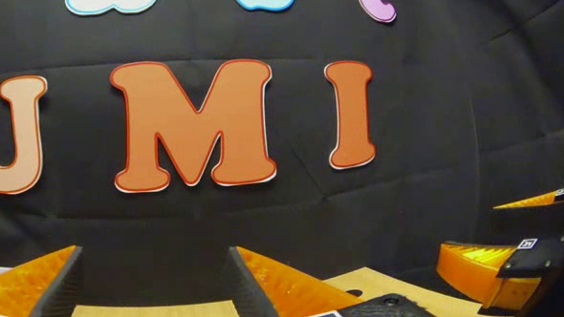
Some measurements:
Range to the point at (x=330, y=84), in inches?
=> 26.4in
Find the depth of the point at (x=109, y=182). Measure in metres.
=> 0.504m
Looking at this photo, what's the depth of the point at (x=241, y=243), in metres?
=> 0.625m
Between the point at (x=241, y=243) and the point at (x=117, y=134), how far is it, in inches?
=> 14.2in
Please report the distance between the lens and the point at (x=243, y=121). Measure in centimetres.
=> 58.4cm
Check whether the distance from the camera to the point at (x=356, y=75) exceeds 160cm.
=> nope
